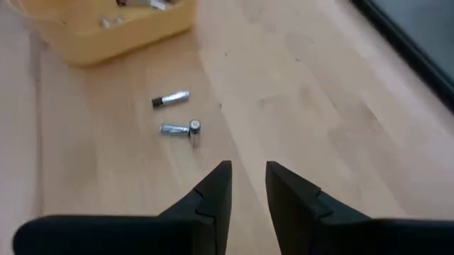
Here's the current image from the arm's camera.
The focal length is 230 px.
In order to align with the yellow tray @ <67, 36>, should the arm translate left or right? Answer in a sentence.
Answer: Aligning the TCP with the yellow tray requires a shift to the left.
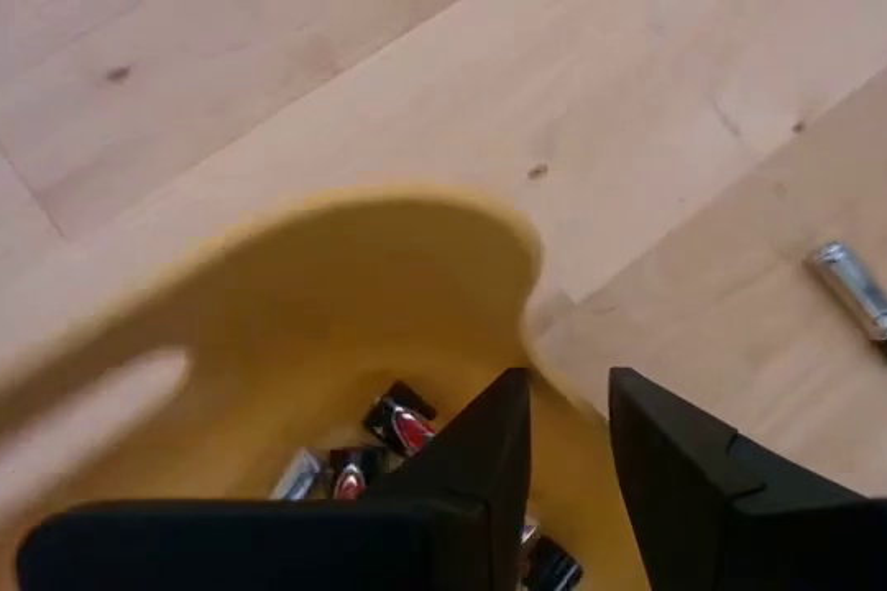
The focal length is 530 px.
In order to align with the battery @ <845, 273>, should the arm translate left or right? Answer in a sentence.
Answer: Aligning the TCP with the battery @ <845, 273> requires a shift to the right.
